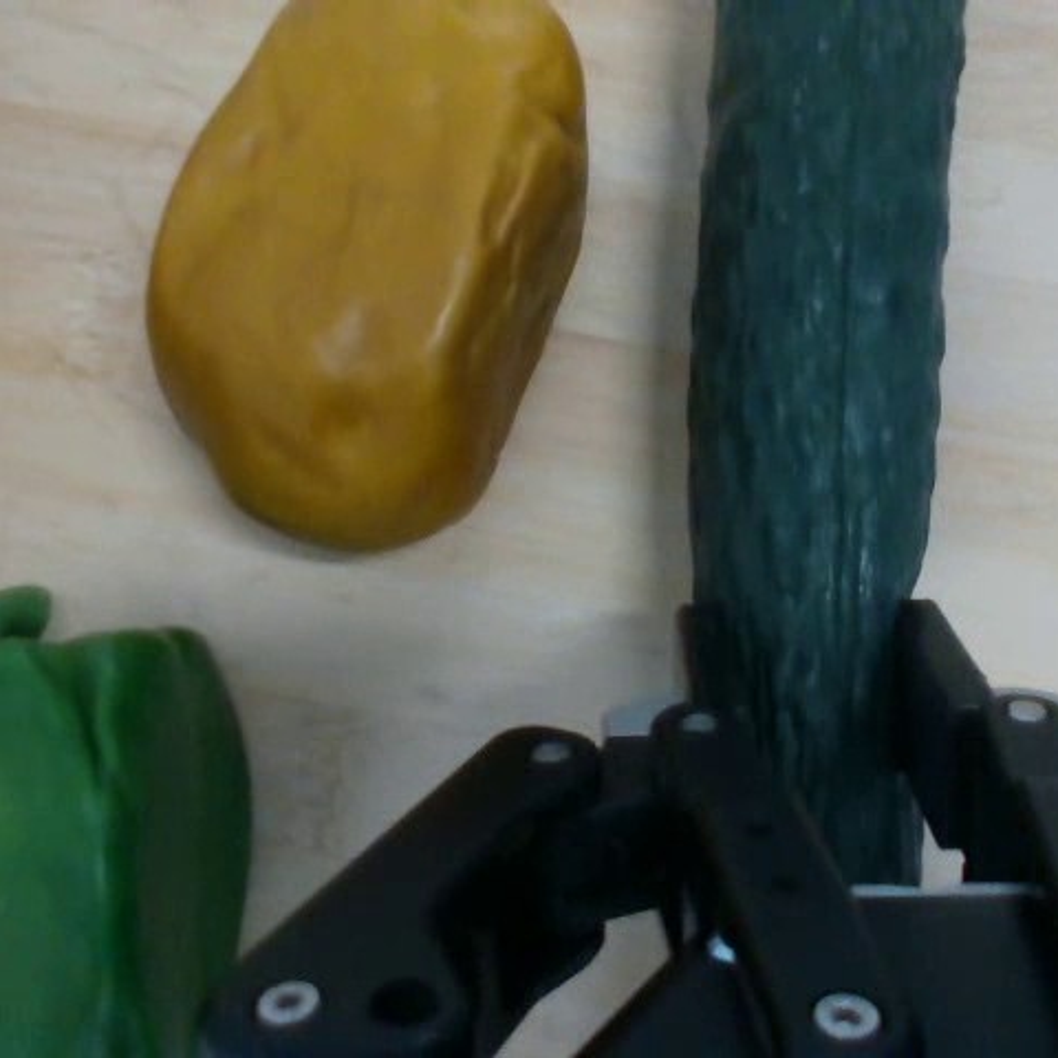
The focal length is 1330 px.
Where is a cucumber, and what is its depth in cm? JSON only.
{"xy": [818, 439], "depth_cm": 19.0}
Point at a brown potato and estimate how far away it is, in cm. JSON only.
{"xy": [366, 265], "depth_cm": 19.1}
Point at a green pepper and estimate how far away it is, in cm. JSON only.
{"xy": [56, 838], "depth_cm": 16.5}
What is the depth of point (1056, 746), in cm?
14.2
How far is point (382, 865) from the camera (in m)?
0.13
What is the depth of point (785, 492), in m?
0.19
